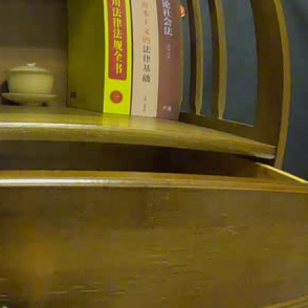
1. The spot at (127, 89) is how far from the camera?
18.1 inches
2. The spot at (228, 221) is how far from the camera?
7.2 inches
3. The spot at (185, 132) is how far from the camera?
12.1 inches
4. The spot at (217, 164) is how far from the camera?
13.4 inches
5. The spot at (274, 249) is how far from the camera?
8.2 inches
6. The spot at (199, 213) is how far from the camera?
6.7 inches
